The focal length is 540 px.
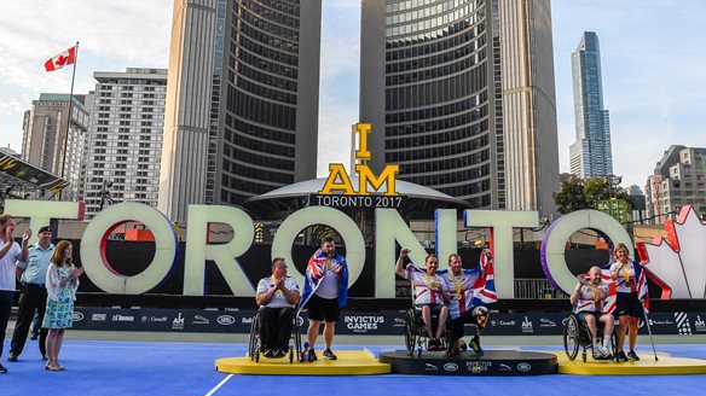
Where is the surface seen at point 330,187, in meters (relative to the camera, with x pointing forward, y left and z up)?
(27.91, 1.15, 0.53)

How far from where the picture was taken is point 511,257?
19540 mm

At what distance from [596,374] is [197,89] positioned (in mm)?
66232

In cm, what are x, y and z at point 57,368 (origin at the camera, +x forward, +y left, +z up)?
(844, 457, -265)

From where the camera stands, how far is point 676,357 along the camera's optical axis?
1136 centimetres

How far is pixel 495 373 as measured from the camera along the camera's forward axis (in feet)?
28.6

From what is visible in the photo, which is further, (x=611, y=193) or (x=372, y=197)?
(x=611, y=193)

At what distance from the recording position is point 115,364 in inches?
382

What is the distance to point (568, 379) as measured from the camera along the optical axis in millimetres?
8348

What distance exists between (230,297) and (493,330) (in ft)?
29.5

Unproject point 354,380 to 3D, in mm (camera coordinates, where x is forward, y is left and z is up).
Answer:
(7886, -26, -2651)

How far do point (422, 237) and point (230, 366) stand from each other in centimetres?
4233

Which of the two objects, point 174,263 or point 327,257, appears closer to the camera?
point 327,257

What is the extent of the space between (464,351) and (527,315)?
9.25m

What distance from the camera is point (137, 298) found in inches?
721

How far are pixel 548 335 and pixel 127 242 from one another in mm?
16223

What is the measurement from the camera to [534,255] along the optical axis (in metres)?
22.9

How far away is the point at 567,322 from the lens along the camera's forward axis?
1084 cm

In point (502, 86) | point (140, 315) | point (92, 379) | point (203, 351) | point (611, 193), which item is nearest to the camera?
point (92, 379)

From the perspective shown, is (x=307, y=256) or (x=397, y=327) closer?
(x=397, y=327)

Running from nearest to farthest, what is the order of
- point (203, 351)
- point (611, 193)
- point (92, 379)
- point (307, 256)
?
point (92, 379), point (203, 351), point (307, 256), point (611, 193)

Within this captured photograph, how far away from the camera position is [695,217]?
20290mm

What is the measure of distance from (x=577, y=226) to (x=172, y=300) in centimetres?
1437
